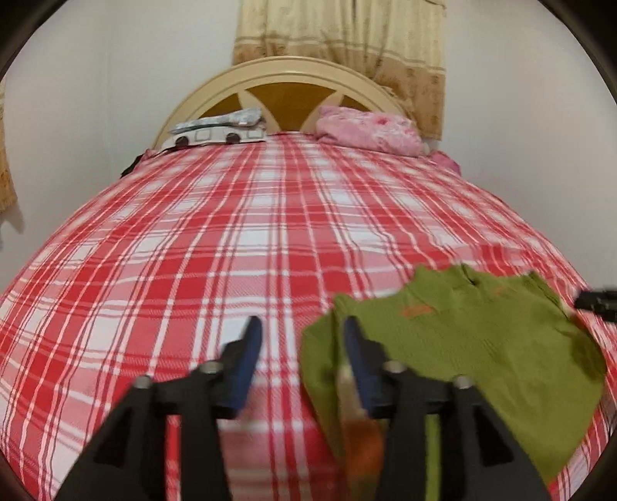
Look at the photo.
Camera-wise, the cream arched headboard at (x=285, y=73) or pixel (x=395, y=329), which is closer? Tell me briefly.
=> Closer: pixel (x=395, y=329)
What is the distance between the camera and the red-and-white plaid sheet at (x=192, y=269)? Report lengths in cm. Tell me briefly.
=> About 28 cm from the camera.
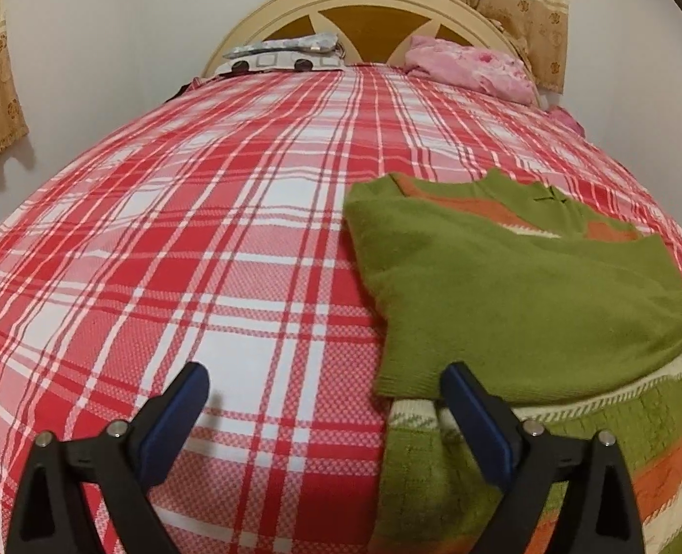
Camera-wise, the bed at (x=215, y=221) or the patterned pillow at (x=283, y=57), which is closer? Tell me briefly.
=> Closer: the bed
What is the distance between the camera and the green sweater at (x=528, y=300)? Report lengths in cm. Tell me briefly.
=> About 14 cm from the camera.
